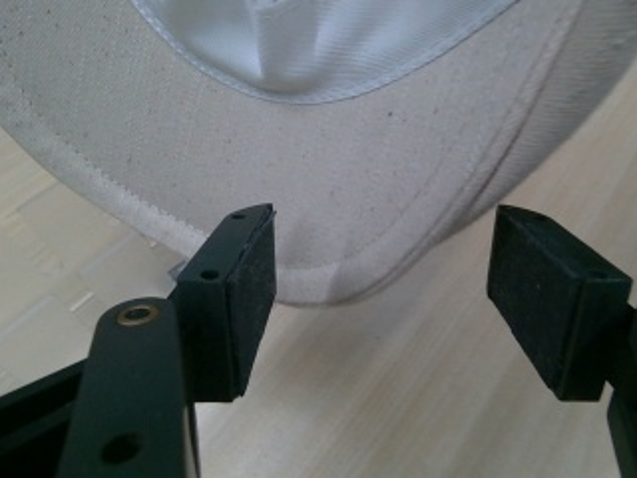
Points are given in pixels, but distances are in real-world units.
need distance point (50, 277) to point (168, 369)
Tell me briefly. Best guess: 8.3 inches.
Give me the depth of point (243, 228). Answer in a sentence. The camera is 3.9 inches from point (243, 228).
Give me the depth of point (114, 220). Answer in a sentence. It's about 10.0 inches away.
